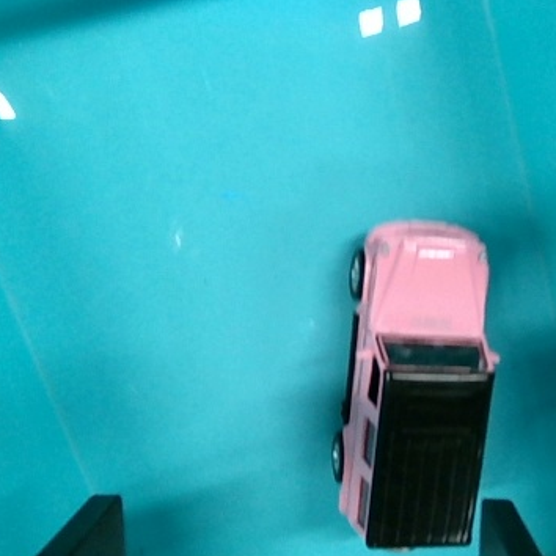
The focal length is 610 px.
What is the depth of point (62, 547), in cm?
12.4
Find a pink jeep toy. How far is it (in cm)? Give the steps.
Pixel: (409, 446)
Opposite edges: (401, 547), (433, 223)
Size in pixels = sqrt((433 - 401)^2 + (547 - 223)^2) = 326 px
Physical size: about 10.2 cm
Depth = focal length * physical size / size in pixels = 610 * 10.2 / 326 = 19.1 cm
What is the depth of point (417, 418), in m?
0.180
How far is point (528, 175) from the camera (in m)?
0.217
